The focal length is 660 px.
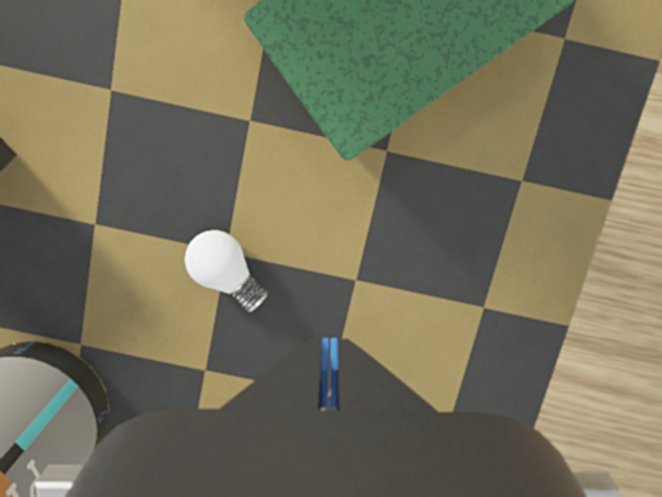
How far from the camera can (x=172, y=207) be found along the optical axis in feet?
0.95

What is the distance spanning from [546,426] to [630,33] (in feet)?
4.00

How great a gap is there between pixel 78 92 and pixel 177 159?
4.9 centimetres

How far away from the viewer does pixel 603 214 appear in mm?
285

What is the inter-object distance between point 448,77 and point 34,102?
173 mm

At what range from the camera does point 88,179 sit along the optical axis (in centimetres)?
28.6

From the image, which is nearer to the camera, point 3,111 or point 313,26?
point 313,26

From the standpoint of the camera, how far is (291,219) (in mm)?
289

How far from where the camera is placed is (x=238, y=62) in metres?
0.27

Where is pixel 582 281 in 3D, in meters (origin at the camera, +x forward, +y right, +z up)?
(0.294, 0.112, -0.015)

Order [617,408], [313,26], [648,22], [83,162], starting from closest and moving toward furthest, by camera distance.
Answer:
1. [313,26]
2. [648,22]
3. [83,162]
4. [617,408]

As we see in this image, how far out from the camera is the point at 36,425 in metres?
0.26

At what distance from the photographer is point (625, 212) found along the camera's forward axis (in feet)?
4.02

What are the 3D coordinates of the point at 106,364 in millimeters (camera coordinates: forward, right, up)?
(311, -106, -55)

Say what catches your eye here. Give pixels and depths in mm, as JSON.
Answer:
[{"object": "sponge", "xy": [384, 55], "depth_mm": 231}, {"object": "bulb", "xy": [223, 268], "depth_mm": 272}]

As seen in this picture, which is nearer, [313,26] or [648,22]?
[313,26]

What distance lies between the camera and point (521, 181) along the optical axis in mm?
282

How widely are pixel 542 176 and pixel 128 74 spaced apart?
18.0cm
